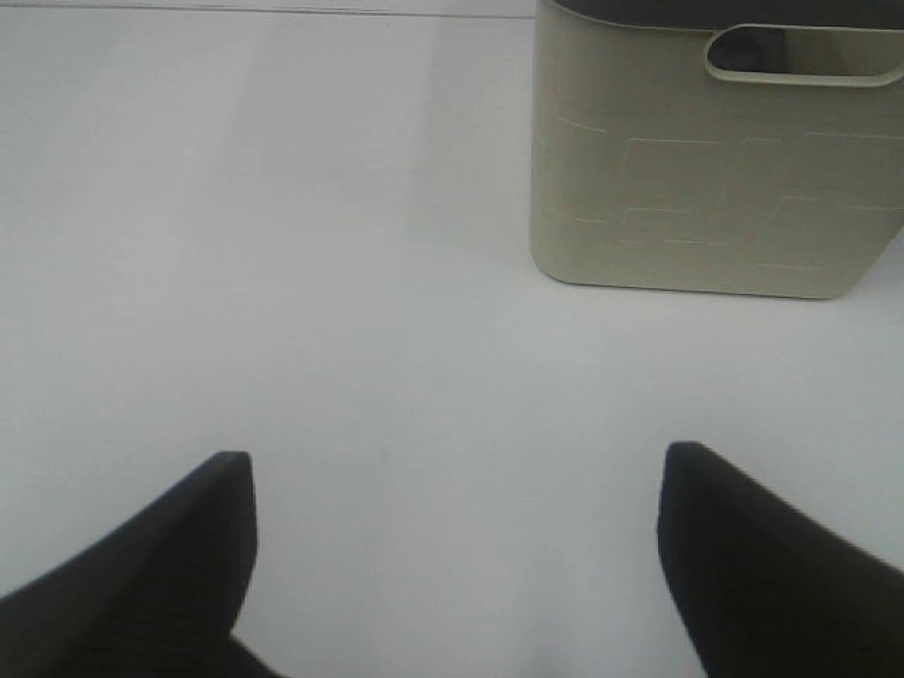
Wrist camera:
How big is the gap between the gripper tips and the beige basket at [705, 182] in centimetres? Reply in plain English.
Distance from the fingertips to the beige basket at [705, 182]: 31.4 cm.
